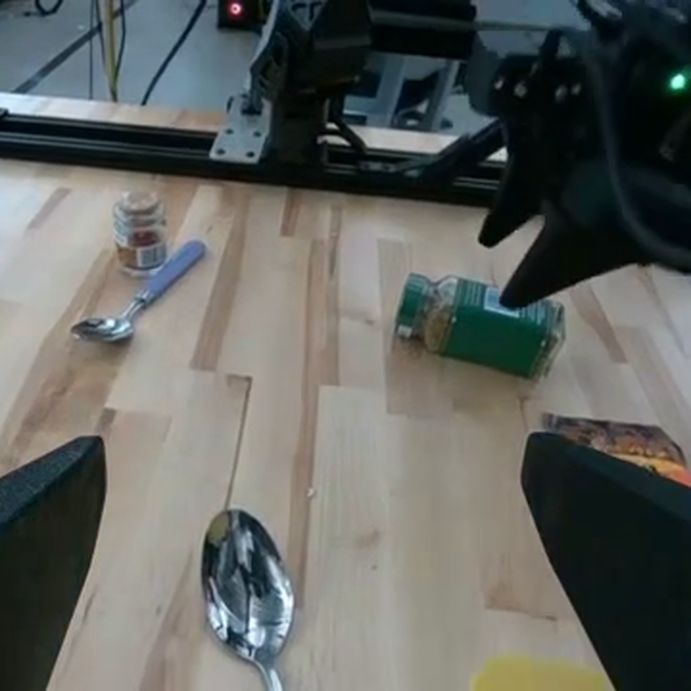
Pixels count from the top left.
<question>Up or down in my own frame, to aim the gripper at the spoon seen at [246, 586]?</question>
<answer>down</answer>
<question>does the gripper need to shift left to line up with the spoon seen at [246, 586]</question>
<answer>yes</answer>
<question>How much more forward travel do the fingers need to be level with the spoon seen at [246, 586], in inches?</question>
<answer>5.1 inches</answer>
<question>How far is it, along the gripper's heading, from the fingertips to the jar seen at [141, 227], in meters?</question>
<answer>0.379 meters</answer>
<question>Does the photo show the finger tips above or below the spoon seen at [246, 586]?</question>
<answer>above</answer>
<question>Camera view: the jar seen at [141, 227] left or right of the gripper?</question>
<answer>left</answer>
